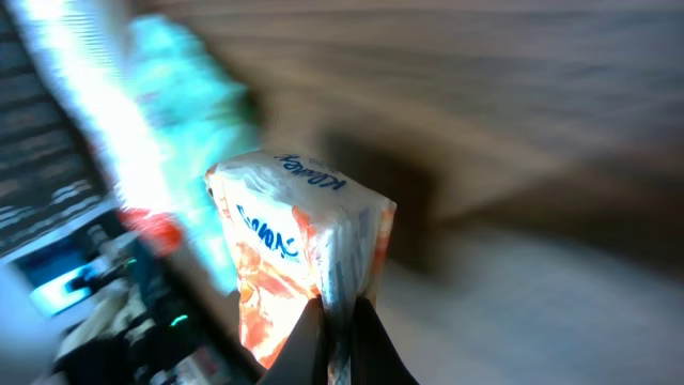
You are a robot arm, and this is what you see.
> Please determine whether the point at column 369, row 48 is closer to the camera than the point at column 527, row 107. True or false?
False.
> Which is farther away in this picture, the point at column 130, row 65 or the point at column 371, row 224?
Farther: the point at column 130, row 65
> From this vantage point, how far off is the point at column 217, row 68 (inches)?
Close to 5.9 inches.
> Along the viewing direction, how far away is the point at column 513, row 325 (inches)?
The depth is 3.8 inches.
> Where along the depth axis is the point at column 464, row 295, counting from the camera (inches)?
I'd estimate 4.2 inches.
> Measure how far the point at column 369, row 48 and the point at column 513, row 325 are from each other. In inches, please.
Just about 3.4 inches.
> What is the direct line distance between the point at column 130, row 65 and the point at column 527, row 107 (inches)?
It's about 7.9 inches.
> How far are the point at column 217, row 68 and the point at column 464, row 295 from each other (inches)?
approx 5.2 inches
